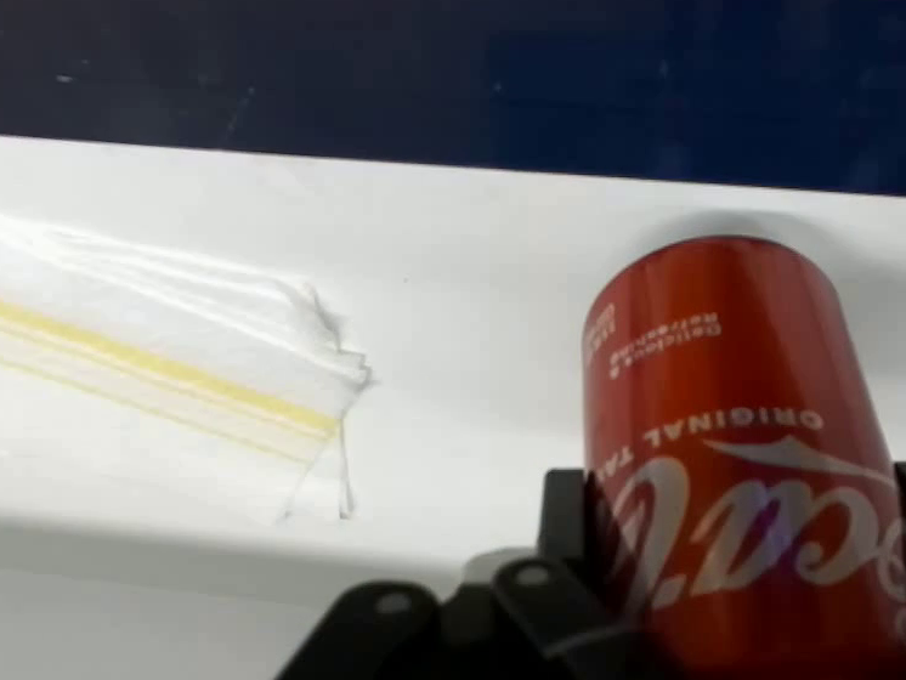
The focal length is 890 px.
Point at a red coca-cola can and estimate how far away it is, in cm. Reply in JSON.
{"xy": [753, 542], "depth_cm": 13.2}
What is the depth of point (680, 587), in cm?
13.2
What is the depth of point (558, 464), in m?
0.30
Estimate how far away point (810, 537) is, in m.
0.13
